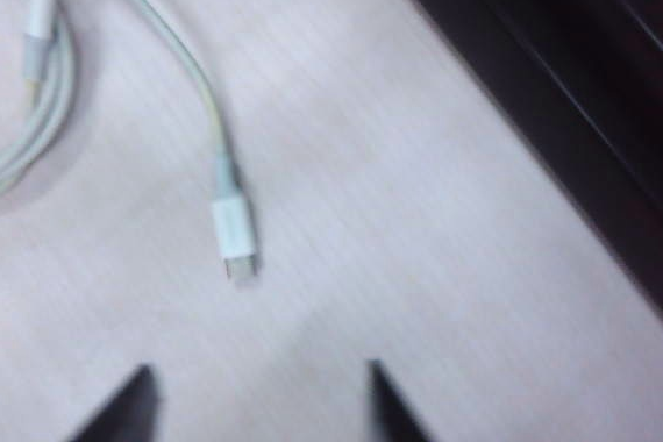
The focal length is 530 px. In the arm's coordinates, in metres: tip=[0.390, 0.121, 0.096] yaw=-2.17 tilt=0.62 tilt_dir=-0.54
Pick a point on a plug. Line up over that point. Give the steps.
Plug: pixel (233, 232)
Where the gripper would land: (295, 305)
Gap right in the picture ≈ -0.018 m
Gap up in the picture ≈ 0.021 m
Picture right, in the arm's axes = (cos(yaw), sin(yaw)) = (cos(-2.17), sin(-2.17)) = (-0.564, -0.826)
Picture up, in the arm's axes = (-sin(yaw), cos(yaw)) = (0.826, -0.564)
Move = gap right × picture right + gap up × picture up = -0.018 × (-0.564, -0.826) + 0.021 × (0.826, -0.564) = (0.027, 0.003) m
New position = tip + move = (0.390, 0.121) + (0.027, 0.003) = (0.417, 0.124) m
Distance to move = √(0.027² + 0.003²) = 0.027 m
Lined up to begin with (within 0.02 m)? 0.027 ≥ 0.02, so no
